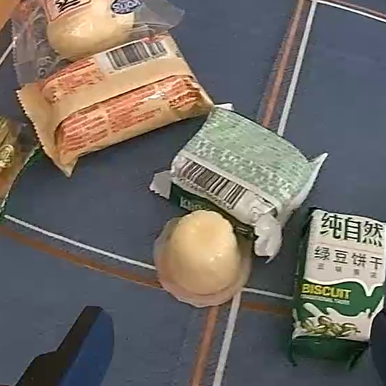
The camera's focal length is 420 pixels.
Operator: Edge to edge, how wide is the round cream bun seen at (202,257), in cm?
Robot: 5.0 cm
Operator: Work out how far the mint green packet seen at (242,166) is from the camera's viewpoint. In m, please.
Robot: 0.205 m
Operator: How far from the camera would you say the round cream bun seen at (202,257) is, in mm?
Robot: 177 mm
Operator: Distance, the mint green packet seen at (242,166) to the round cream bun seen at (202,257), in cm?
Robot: 5.3 cm
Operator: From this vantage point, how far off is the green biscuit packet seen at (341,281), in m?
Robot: 0.186 m
